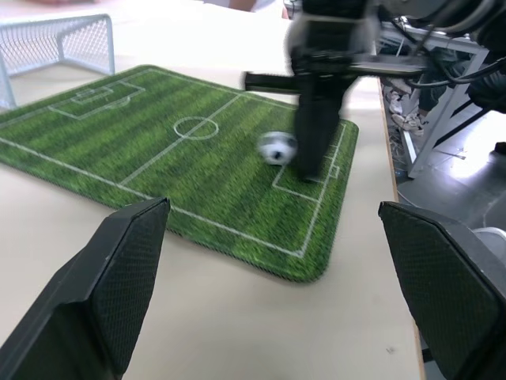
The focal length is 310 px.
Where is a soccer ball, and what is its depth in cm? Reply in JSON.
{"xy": [277, 147], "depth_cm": 22.3}
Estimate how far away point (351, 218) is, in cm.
20.1
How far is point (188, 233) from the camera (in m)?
0.17
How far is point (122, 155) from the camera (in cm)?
20.8
